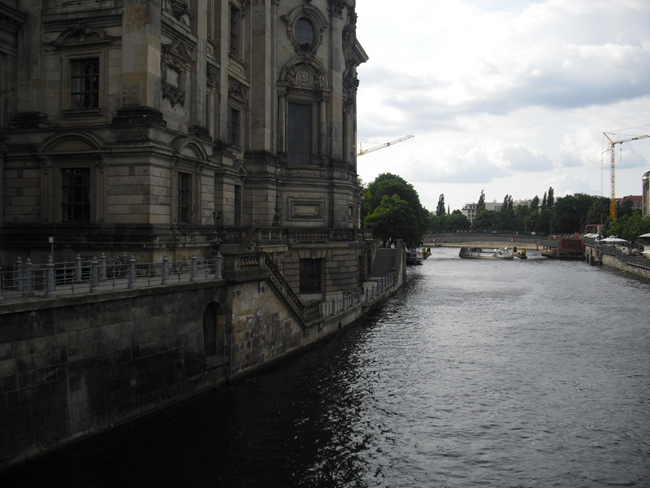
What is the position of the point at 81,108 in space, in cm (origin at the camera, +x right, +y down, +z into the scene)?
(-1025, -570, 2459)

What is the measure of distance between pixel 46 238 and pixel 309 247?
1858 cm

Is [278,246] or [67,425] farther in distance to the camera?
[278,246]

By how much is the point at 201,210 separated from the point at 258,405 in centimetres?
1157

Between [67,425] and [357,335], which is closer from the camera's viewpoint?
[67,425]

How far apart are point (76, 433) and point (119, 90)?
14.3 m

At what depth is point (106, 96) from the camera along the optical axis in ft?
79.3

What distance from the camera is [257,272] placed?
24750 millimetres

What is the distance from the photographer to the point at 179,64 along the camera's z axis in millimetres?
26609

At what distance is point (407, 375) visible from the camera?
84.3 ft

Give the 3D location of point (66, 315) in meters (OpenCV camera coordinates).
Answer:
(-6.88, 1.89, 15.51)

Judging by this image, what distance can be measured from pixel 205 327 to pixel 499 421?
1127 cm

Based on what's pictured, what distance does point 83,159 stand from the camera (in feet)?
79.6

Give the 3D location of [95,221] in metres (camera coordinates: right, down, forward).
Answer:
(-9.49, -0.92, 24.14)

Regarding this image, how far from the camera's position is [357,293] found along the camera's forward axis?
4056 cm

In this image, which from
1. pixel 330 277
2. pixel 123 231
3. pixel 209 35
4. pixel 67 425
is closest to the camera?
pixel 67 425

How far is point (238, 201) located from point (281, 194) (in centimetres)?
509

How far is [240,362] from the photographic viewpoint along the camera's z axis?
23.2 meters

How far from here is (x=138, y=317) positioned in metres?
18.1

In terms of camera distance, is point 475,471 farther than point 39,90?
No

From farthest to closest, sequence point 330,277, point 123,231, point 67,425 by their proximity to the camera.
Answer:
point 330,277 > point 123,231 > point 67,425

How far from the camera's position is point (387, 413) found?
814 inches

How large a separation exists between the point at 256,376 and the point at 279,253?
13638 millimetres
